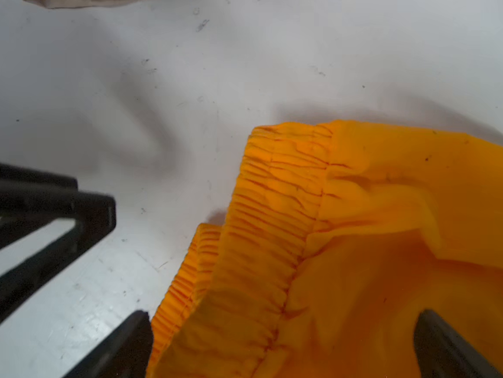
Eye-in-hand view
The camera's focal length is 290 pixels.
left/right distance from the fingertips to the orange cloth at (383, 222)
Measure in cm. Just the number. Use signs: + is right.
=> +5.5
Can you tell how far the orange cloth at (383, 222) is from the camera in cm? Just the number.
=> 15.9
